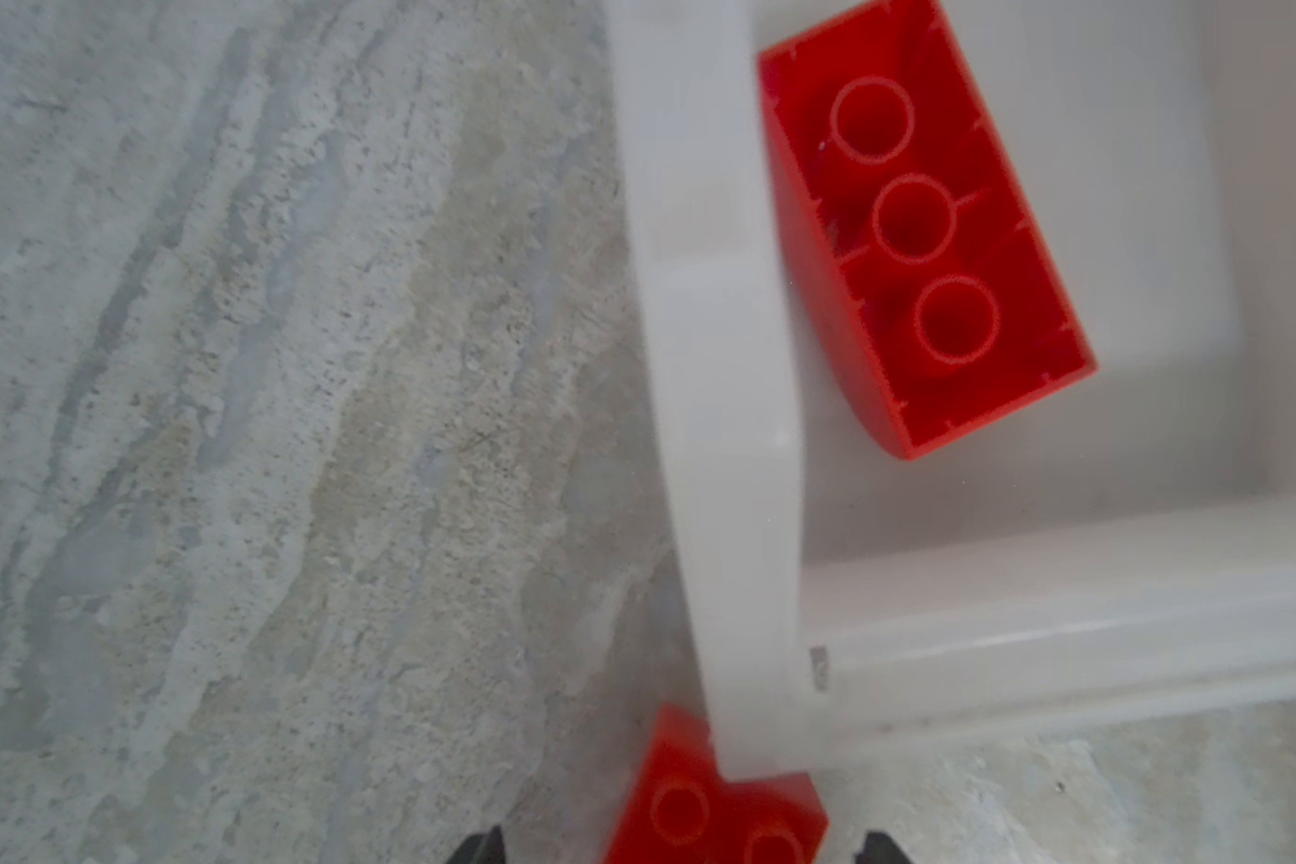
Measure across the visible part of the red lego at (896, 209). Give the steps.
Physical size ≈ 6.3 cm
Endpoints: (816, 27), (990, 421)
Size in pixels = √((990 − 816)² + (421 − 27)²) = 431 px
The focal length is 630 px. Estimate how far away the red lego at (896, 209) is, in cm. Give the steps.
Distance = focal length × physical size ÷ size in pixels = 630 × 6.3 ÷ 431 = 9.2 cm
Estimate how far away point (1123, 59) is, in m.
0.121
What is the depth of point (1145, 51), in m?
0.120
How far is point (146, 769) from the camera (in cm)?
12.6
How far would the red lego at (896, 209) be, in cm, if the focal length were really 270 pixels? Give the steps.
Distance = focal length × physical size ÷ size in pixels = 270 × 6.3 ÷ 431 = 3.9 cm
